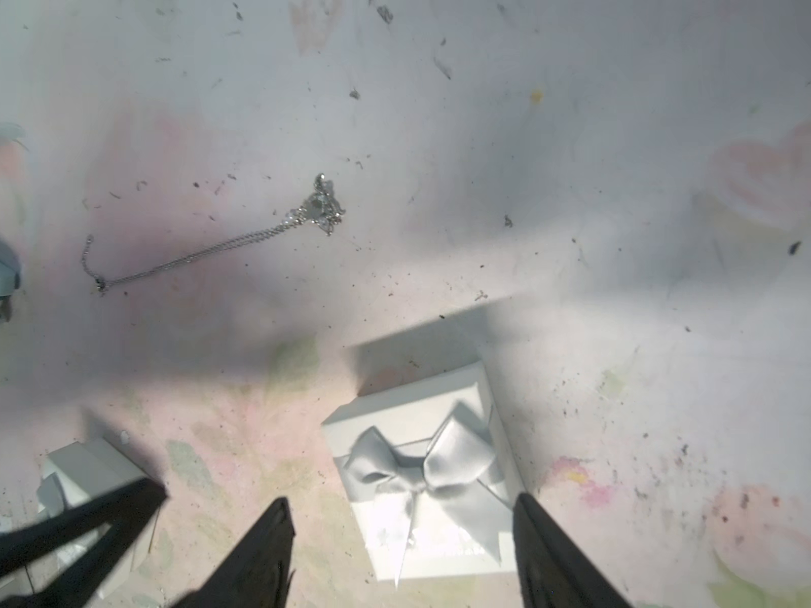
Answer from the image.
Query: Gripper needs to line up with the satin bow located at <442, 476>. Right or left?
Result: right
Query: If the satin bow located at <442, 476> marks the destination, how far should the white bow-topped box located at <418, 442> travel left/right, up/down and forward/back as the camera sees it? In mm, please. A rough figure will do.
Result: right by 9 mm, down by 10 mm, back by 5 mm
